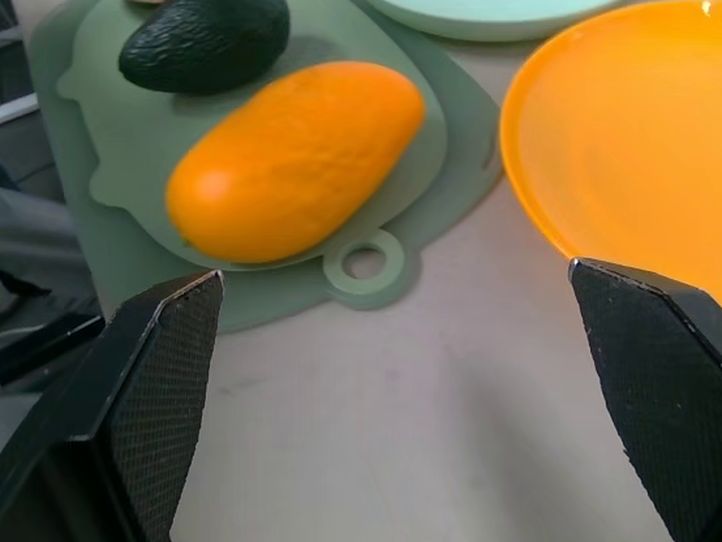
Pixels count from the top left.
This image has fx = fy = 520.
- Estimate the camera's range to the spot at column 334, row 252.
- The spot at column 334, row 252 appears at a camera distance of 21.3 centimetres.
- Compute the depth of the spot at column 652, row 378 in camera coordinates.
- The spot at column 652, row 378 lies at roughly 7.7 centimetres from the camera.
- Estimate the real-world distance between the spot at column 488, row 190 and the spot at column 224, row 226.
- The segment joining the spot at column 488, row 190 and the spot at column 224, row 226 has a length of 11.5 centimetres.
- What's the distance to the spot at column 488, row 190 from the camera position?
- The spot at column 488, row 190 sits 22.6 centimetres from the camera.
- How far is it from the spot at column 334, row 252 over to the spot at column 266, row 186?
- A string stretched from the spot at column 334, row 252 to the spot at column 266, row 186 would measure 4.8 centimetres.
- how far away is the spot at column 224, row 226 from the camera in this shot
- The distance from the camera to the spot at column 224, row 226 is 17.7 centimetres.
- Estimate the distance between the camera and the spot at column 355, row 478.
- The spot at column 355, row 478 has a depth from the camera of 17.2 centimetres.
